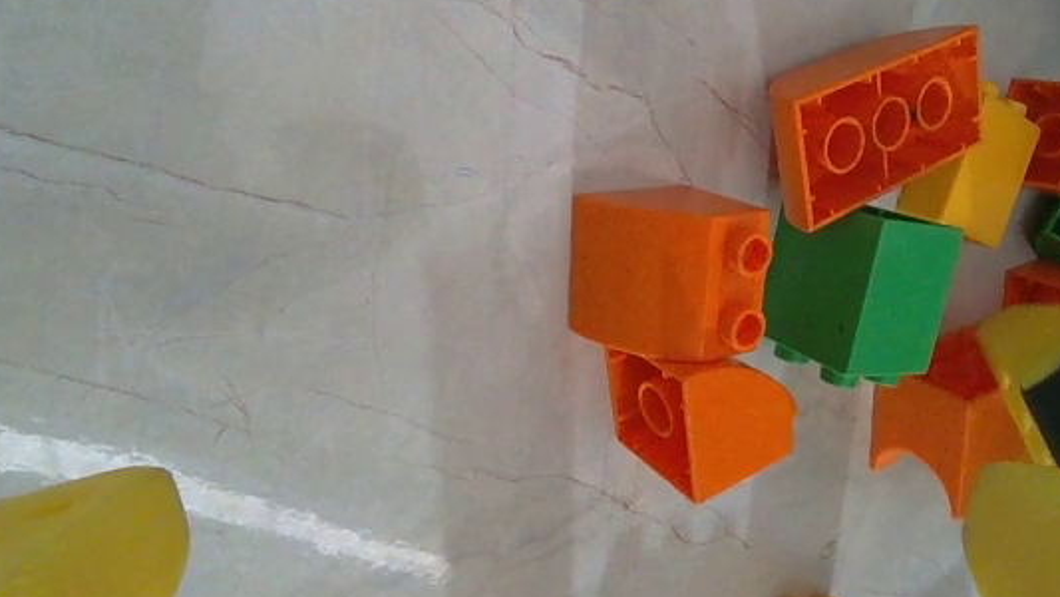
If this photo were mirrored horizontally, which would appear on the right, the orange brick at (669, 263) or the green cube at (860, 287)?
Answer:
the orange brick
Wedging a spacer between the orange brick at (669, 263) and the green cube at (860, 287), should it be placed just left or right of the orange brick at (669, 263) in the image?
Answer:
right
